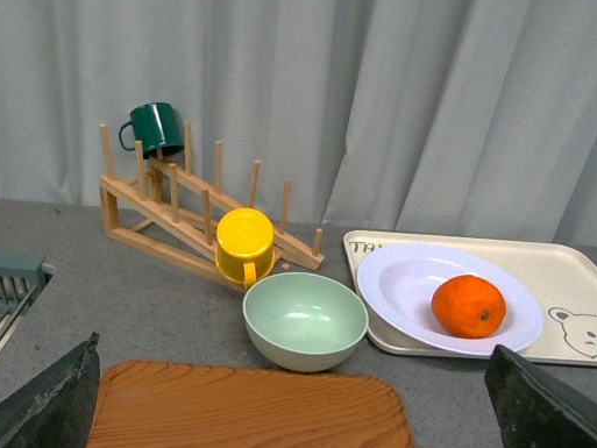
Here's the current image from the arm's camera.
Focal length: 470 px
The distance from the fingertips to the yellow mug near (x=244, y=257) is 43.2 centimetres.
